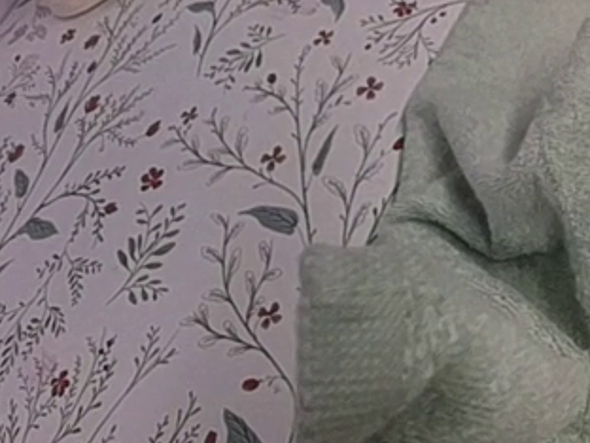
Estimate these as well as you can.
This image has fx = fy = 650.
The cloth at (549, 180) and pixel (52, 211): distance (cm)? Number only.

30.7

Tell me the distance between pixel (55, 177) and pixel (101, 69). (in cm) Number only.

9.2

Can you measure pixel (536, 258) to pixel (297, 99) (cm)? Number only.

16.8

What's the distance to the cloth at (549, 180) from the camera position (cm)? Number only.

20.8

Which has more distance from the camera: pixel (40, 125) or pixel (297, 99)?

pixel (40, 125)

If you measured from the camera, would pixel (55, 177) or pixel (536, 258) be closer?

pixel (536, 258)

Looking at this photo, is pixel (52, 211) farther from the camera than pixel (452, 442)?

yes

